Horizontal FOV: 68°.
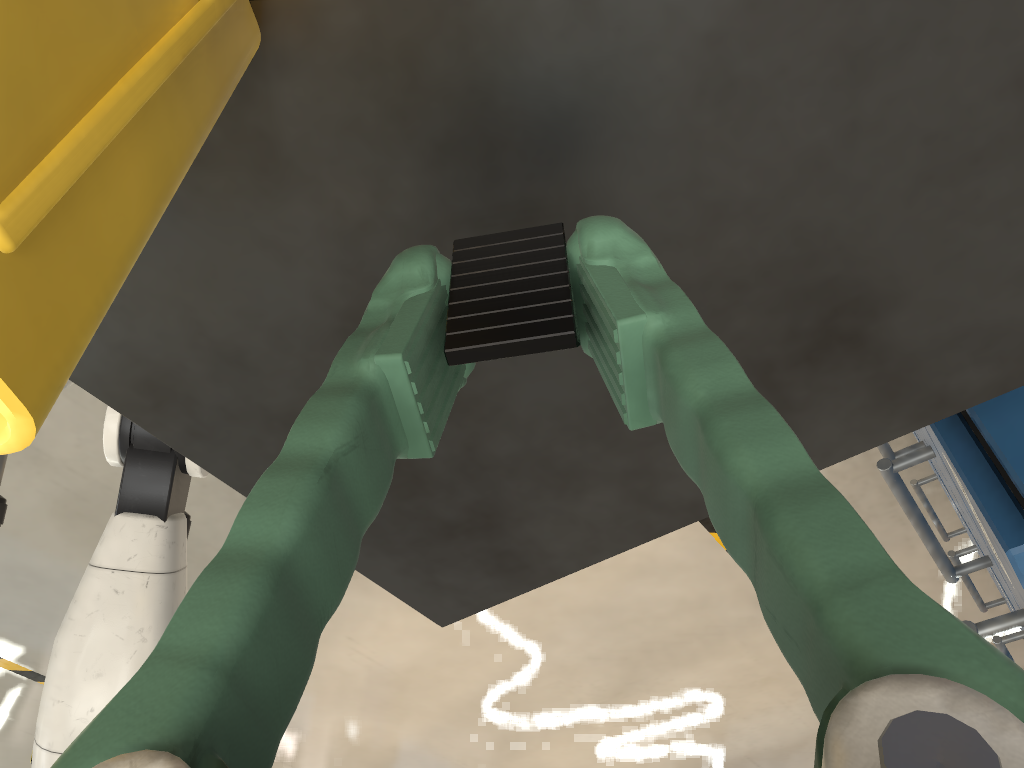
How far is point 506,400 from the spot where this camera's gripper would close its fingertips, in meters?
0.08

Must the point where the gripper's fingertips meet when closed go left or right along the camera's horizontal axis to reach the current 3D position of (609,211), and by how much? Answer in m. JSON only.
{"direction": "right", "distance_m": 0.025}

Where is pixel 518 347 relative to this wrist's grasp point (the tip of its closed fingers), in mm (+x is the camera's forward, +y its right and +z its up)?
(-33, 0, -13)

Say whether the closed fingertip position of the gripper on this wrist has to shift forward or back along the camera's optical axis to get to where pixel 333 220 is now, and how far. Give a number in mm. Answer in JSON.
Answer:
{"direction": "forward", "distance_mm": 30}

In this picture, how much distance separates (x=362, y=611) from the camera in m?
1.88

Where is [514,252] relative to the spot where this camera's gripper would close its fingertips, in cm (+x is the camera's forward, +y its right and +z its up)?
(-1.2, -0.1, 0.8)

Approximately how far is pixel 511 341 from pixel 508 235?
0.124ft

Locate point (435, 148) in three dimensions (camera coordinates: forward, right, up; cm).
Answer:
(19.3, -1.9, 5.9)

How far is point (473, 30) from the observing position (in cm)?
17.4

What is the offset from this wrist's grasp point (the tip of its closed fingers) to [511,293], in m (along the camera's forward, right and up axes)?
(-0.023, -0.002, -0.002)

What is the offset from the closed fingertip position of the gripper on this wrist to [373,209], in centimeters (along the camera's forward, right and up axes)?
(2.8, -3.9, 2.7)

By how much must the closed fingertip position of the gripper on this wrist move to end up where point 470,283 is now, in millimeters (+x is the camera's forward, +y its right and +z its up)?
(-18, -10, 1)

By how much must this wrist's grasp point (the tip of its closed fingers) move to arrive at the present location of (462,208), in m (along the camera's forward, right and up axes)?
(0.028, -0.015, 0.027)

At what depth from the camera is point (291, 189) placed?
0.20 m

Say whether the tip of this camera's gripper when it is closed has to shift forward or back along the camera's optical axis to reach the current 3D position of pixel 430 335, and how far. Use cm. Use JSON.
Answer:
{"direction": "back", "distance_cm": 2.1}

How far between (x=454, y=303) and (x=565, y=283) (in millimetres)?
23

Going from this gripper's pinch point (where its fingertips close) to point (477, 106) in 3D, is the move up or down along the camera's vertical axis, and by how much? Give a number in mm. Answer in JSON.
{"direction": "up", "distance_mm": 48}

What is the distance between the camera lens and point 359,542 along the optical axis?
129 millimetres

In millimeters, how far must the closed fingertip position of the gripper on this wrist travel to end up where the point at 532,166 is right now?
42

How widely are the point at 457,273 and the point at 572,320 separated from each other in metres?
0.03
